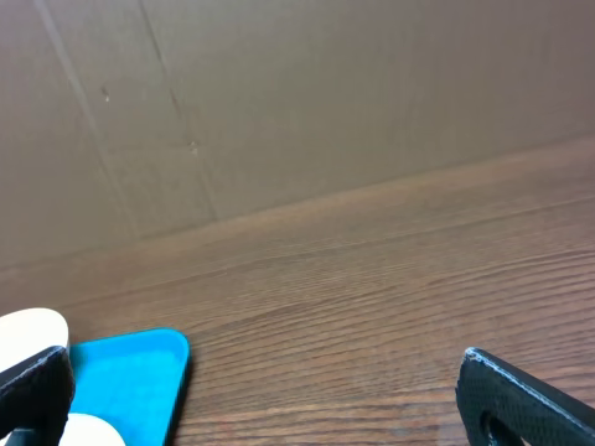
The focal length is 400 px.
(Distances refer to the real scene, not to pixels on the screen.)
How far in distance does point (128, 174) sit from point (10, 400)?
0.596 metres

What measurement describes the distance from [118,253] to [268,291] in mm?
318

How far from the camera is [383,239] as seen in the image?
0.476 metres

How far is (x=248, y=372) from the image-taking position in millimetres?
342

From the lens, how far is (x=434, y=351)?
0.319 metres

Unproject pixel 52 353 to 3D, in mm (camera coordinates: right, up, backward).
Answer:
(-53, -29, -83)

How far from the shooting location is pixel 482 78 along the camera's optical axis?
552mm

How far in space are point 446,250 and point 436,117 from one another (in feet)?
0.764

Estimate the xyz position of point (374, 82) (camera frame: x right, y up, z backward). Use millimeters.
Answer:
(104, 191, -555)

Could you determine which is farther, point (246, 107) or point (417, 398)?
point (246, 107)

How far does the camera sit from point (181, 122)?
57.8 centimetres

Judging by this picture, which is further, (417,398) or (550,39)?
(550,39)

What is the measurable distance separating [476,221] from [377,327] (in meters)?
0.193

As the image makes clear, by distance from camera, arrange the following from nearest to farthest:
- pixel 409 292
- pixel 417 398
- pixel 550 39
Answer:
pixel 417 398, pixel 409 292, pixel 550 39

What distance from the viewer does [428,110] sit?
571 mm

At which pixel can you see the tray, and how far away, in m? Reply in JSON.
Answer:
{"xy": [138, 359], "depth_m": 0.385}

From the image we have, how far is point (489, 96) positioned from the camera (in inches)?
22.13

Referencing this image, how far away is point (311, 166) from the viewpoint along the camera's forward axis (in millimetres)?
606
